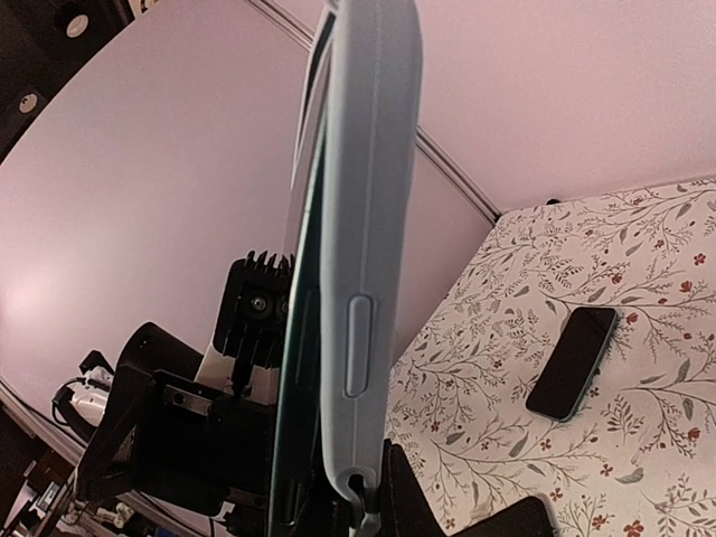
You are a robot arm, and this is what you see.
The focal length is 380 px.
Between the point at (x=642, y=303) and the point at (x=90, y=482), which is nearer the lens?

the point at (x=90, y=482)

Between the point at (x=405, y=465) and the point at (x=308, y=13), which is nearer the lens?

the point at (x=405, y=465)

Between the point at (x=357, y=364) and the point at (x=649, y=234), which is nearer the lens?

the point at (x=357, y=364)

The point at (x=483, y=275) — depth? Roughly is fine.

27 inches

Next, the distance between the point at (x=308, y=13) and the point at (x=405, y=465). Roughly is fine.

33 inches

